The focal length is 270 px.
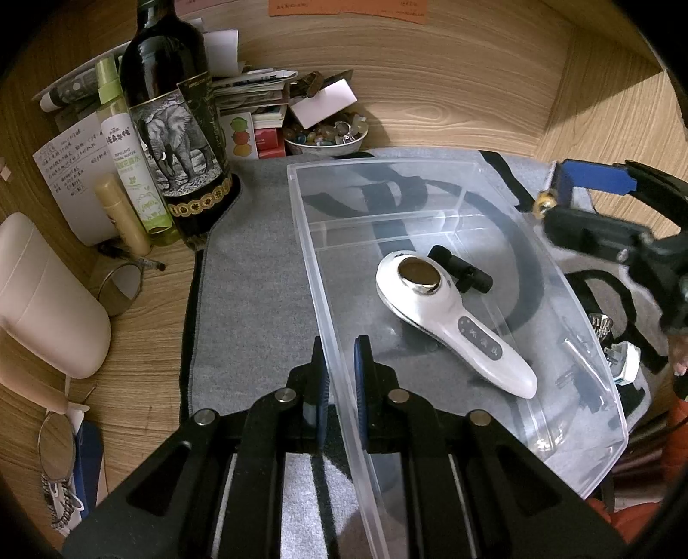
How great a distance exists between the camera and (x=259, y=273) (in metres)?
0.21

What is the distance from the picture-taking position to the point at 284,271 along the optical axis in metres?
0.21

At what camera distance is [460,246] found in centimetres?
23.7

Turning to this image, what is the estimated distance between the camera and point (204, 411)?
2.57 inches

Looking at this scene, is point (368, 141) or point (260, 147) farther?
point (368, 141)

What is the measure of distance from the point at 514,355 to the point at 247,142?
1.017 feet

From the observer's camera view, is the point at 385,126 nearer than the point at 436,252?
No

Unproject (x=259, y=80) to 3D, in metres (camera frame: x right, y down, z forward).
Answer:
(-0.083, -0.194, 0.195)

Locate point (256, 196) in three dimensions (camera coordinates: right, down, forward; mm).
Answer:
(-90, -84, 250)

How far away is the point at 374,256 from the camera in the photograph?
227 millimetres

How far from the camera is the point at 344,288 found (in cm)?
20.8

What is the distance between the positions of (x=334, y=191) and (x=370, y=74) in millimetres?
244

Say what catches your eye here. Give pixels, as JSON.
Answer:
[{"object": "clear bin", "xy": [430, 172]}]

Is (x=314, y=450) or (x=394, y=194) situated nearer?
(x=314, y=450)

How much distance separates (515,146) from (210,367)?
24.22 inches

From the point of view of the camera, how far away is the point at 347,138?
0.905 ft

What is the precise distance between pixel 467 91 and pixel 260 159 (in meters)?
0.35

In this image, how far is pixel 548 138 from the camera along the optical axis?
0.37 meters
